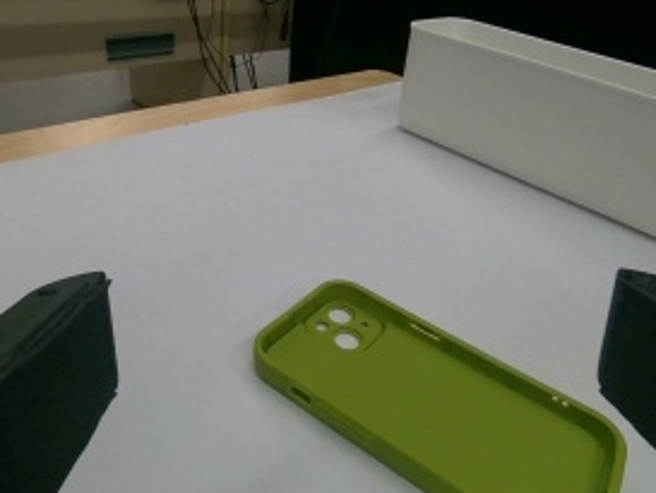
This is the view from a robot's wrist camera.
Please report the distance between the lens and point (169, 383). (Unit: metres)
0.220

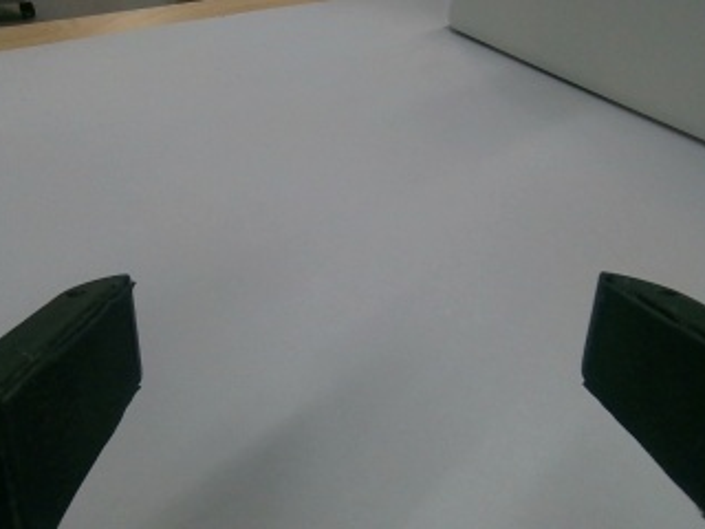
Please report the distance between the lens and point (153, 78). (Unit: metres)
0.298

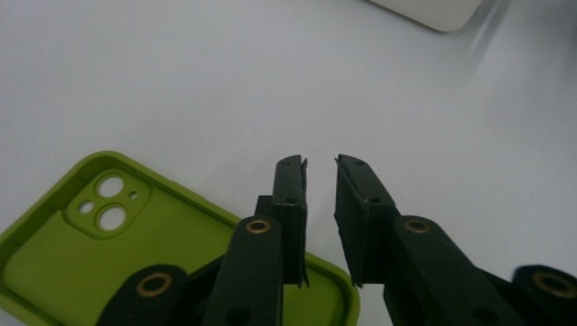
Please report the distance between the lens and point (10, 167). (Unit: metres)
0.157

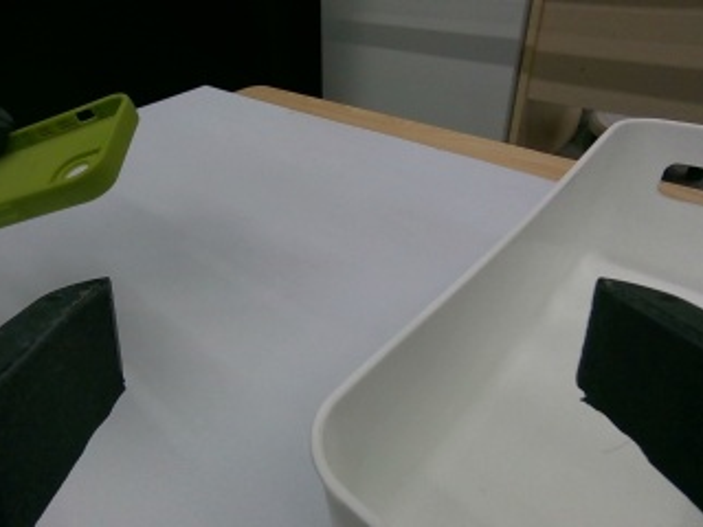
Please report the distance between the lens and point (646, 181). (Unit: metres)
0.292

